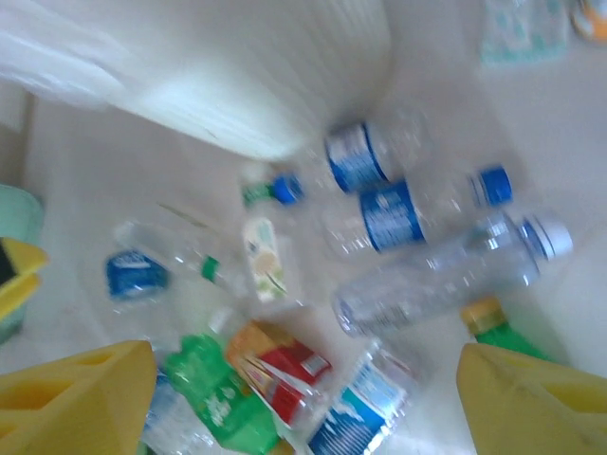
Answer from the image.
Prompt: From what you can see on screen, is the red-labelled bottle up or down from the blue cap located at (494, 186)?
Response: Down

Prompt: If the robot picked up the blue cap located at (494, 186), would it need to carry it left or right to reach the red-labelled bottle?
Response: Left

